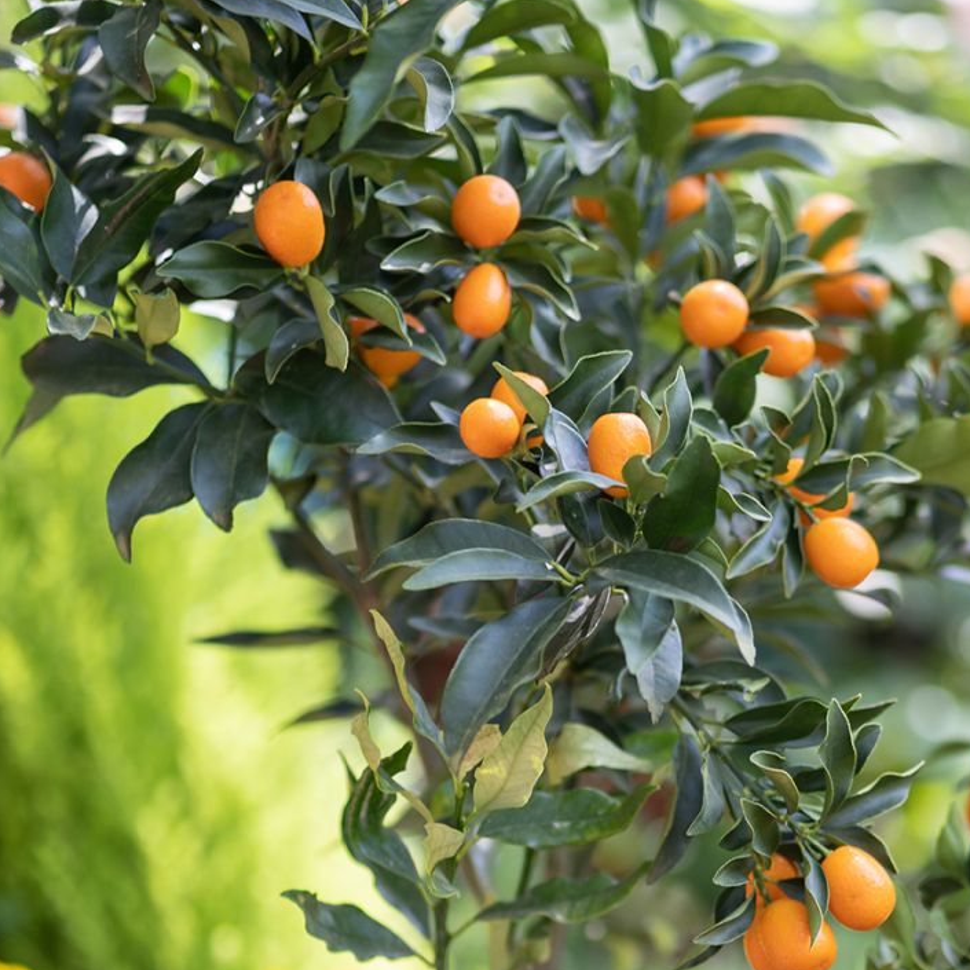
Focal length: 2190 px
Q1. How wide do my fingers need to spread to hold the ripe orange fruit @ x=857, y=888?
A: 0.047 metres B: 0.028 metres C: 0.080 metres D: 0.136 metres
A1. B

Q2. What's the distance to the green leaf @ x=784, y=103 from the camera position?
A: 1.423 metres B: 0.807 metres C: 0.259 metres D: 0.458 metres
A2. B

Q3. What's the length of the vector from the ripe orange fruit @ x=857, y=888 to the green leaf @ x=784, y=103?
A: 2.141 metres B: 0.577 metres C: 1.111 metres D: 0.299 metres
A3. D

